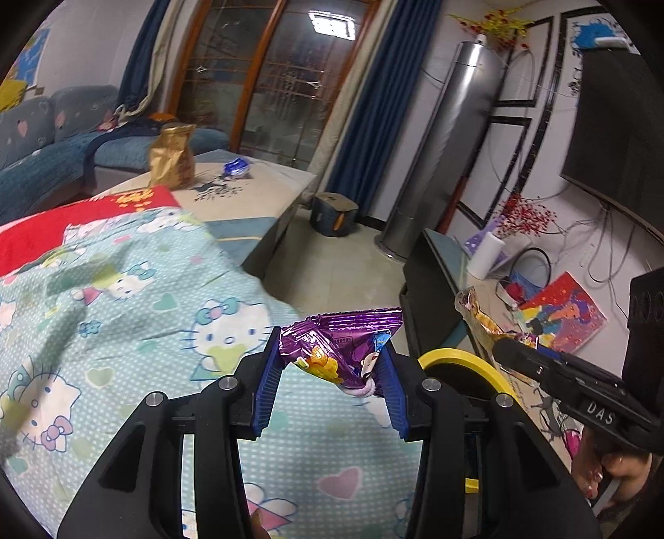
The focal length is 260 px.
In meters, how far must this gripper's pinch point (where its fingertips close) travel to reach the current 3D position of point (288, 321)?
0.17

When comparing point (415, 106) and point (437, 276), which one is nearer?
point (437, 276)

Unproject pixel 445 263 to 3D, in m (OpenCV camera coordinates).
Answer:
(0.475, -0.035, 0.980)

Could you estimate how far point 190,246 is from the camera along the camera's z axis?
12.41 inches

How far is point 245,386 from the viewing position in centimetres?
7.9

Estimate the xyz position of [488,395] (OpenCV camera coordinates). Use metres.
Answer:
(0.312, 0.243, 0.389)

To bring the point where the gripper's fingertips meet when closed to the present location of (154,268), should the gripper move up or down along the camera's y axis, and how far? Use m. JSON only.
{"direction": "up", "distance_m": 0.039}

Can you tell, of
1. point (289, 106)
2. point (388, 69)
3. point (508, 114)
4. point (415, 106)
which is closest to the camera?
point (508, 114)

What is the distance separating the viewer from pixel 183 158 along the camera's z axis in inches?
29.70

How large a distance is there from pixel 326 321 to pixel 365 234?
2.00 meters

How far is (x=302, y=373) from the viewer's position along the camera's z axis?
0.767ft

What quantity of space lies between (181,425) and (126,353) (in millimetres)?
192

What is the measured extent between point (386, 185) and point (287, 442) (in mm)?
2091

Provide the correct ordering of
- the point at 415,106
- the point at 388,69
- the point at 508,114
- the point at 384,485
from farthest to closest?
the point at 415,106 → the point at 388,69 → the point at 508,114 → the point at 384,485

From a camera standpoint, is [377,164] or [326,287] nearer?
[326,287]

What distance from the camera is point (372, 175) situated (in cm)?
189.7

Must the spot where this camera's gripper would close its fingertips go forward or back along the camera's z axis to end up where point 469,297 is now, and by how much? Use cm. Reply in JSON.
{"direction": "forward", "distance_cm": 3.3}

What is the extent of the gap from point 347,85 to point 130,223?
1.81 metres

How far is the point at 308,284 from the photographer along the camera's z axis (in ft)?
4.32

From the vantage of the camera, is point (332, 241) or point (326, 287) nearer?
point (326, 287)

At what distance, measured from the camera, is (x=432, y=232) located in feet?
4.07

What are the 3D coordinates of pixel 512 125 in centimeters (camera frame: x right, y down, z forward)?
(117.2, -95.1, 111.8)

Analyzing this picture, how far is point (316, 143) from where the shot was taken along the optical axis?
6.839 feet

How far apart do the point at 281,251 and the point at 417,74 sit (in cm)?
166.8

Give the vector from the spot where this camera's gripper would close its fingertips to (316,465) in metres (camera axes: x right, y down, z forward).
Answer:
(-0.011, 0.121, 0.032)

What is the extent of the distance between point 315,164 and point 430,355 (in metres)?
1.78

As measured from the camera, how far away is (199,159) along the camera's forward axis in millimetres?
1185
